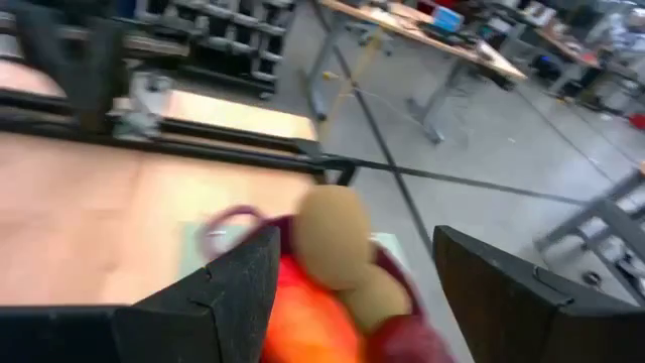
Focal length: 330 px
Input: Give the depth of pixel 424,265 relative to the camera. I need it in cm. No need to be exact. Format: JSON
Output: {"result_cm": 179}
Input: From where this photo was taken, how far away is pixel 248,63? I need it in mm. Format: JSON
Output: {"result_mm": 2325}
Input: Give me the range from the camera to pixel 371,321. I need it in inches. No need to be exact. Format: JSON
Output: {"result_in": 8}
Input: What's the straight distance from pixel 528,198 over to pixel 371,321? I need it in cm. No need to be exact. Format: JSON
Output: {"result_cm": 310}
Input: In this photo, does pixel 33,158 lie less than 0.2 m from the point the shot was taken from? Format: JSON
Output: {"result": false}
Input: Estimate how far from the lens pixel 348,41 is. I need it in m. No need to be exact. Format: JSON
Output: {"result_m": 3.88}
